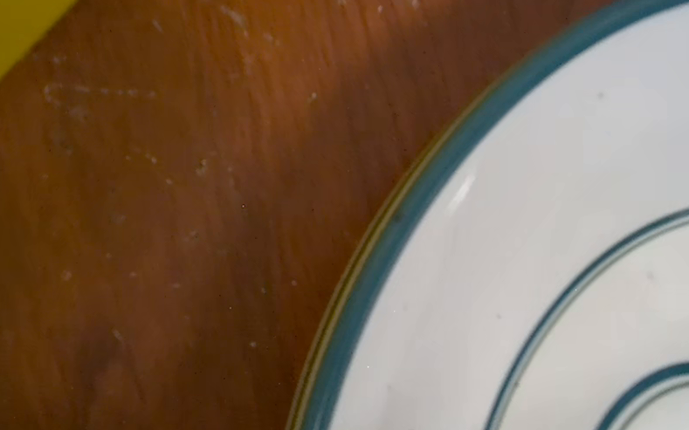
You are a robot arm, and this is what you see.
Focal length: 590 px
In three-dimensional space, how far apart are the point at (28, 276) and the point at (138, 78)?
Answer:
3.8 cm
Distance from camera to the point at (238, 210): does it exceed 6 cm?
Answer:
yes
Find the depth of the point at (4, 327).
Answer:
9.8 cm
From where this photo was taken, how far away is the point at (168, 303)?
Answer:
10.5 cm
Is distance camera to the point at (49, 287) smaller than 5 cm?
Answer:
no
